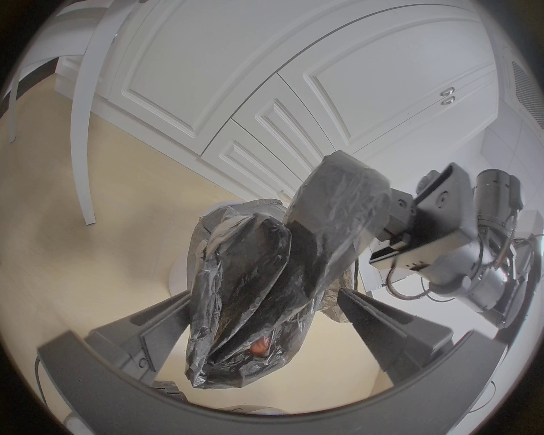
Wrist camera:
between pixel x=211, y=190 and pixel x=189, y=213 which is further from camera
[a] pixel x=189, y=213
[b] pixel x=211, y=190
b
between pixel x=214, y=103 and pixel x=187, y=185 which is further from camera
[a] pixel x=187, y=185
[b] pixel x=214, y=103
a
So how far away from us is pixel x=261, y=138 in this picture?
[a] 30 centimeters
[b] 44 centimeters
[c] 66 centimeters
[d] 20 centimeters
b
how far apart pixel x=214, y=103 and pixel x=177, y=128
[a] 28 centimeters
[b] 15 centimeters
b
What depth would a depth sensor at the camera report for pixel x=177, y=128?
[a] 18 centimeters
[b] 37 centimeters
b
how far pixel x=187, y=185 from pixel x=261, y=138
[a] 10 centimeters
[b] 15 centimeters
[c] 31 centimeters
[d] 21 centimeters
c
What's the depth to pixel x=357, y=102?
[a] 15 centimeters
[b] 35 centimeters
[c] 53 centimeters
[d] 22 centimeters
b
